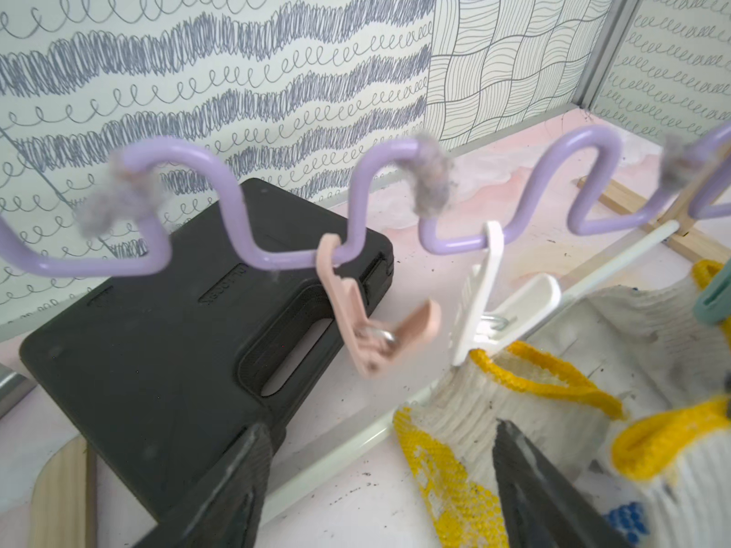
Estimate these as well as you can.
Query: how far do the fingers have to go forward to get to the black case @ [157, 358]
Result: 9.7 centimetres.
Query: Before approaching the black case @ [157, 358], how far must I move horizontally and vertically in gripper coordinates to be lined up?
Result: The gripper should go 15.1 centimetres to the left and 5.8 centimetres down.
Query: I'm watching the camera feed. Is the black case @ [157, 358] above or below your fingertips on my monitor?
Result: The black case @ [157, 358] appears above the fingertips in the frame.
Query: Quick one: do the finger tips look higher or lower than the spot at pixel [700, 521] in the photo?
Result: The finger tips are higher in the photo.
